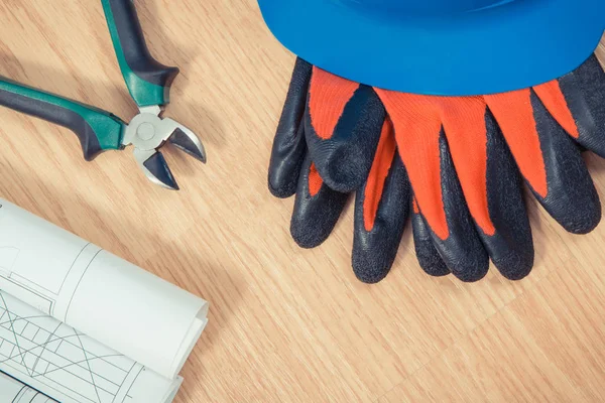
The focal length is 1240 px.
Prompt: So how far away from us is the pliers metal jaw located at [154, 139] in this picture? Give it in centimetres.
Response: 64.2 cm.

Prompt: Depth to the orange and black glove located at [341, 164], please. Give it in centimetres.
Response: 60.5 cm.

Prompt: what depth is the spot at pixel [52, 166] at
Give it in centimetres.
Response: 66.8 cm.

